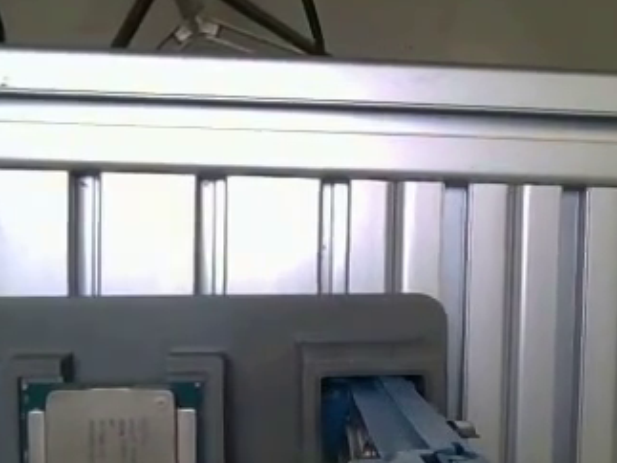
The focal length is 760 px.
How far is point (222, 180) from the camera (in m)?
0.24
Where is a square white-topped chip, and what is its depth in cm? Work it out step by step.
Position in the image: (109, 437)
Edge pixels: (44, 460), (176, 460)
Size in the image = 176 - 44 = 132 px
Physical size ≈ 3.8 cm
Distance = focal length · physical size / size in the image = 760 · 3.8 / 132 = 21.9 cm
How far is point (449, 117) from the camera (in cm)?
25.2
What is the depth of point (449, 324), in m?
0.25
